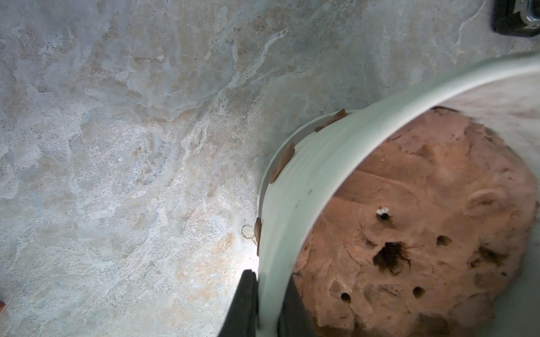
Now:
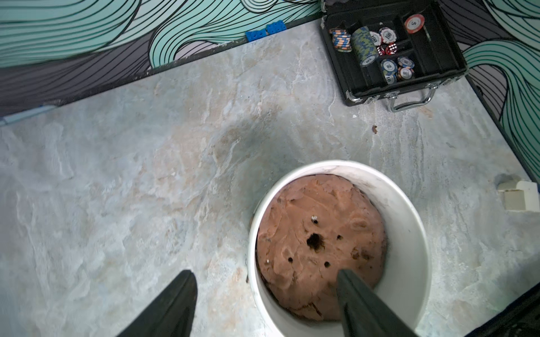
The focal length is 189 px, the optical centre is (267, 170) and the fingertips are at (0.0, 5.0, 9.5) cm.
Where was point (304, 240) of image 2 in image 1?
[368, 259]
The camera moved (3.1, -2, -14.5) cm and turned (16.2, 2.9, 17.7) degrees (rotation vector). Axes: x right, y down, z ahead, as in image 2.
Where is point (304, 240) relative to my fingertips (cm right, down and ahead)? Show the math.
Match in image 1: (368, 259)
Lens distortion: small
Corrected for the turn = (368, 259) rotated by (-16.2, -2.9, -17.7) degrees = (405, 289)
Disparity in x = 405 - 304 = 101 px
Pixels from centre = 405 - 267 = 138 px
Depth = (focal length · move right - pixels from centre · move ahead) / disparity = (189 · 3.1 - 138 · (-14.5)) / 101 = (585.9 - (-2001)) / 101 = 2586.9 / 101 = 25.6 cm
Right of the camera ≈ 5.1 cm
Down from the camera ≈ 8.9 cm
Offset = (right, down, depth) - fingertips = (5.1, 8.9, 25.6) - (0.0, 5.0, 9.5) = (5.1, 3.9, 16.1) cm
If I closed now, would that point be between the fingertips? no
